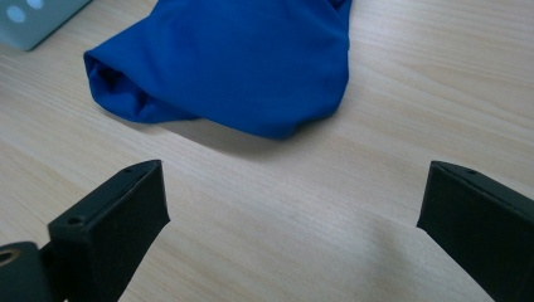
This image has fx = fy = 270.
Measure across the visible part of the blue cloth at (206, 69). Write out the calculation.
Physical span ≈ 14.5 cm
Opposite edges: (86, 69), (346, 69)
Span in the image = 346 − 86 = 260 px
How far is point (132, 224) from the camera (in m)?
0.070
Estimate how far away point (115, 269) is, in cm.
6.4
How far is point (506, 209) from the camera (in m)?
0.061
